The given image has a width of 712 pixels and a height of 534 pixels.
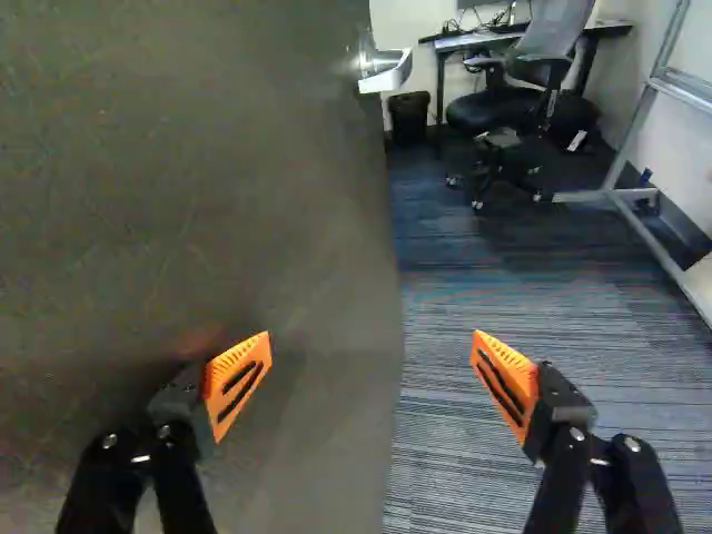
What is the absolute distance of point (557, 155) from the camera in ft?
6.68

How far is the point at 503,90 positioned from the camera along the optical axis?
1.59 m

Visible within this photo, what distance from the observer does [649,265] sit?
1.22 metres

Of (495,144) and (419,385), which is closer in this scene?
(419,385)

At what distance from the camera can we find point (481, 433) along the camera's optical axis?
35.07 inches

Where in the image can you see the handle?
[384,72]

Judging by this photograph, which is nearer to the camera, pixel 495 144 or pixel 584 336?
pixel 584 336

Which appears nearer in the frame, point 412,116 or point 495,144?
point 495,144

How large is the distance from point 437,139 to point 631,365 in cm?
233.1

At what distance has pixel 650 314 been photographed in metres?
1.07

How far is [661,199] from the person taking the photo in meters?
1.43

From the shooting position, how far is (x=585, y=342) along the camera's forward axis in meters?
1.04

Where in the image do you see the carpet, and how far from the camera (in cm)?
[467, 445], 87.3 cm

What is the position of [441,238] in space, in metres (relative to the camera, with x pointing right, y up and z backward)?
(0.446, 0.239, -1.592)

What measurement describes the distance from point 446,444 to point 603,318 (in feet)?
2.75

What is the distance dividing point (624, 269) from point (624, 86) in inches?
55.20

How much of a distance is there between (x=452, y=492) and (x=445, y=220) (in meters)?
1.39

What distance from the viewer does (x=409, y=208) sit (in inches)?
72.97

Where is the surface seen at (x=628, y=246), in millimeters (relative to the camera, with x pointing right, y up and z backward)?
(1318, 162, -1316)
